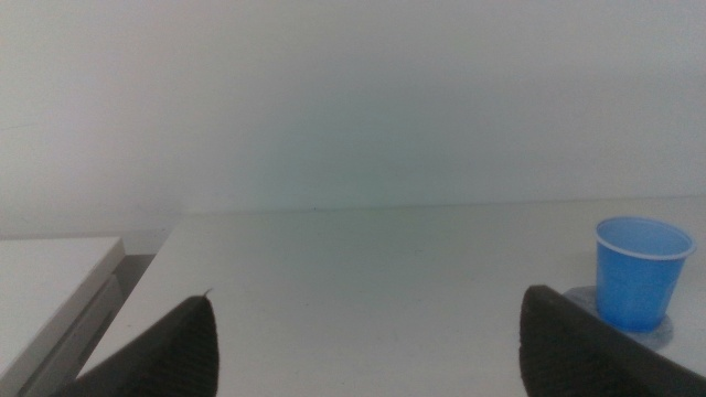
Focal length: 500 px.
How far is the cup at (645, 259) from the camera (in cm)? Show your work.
True span ≈ 9.3 cm
Endpoints: (645, 218), (645, 332)
Apparent span = 332 − 218 = 114 px
Depth = focal length × true span ÷ apparent span = 500 × 9.3 ÷ 114 = 40.8 cm
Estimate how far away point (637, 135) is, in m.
0.640
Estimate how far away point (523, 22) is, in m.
0.577
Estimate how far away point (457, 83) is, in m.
0.603
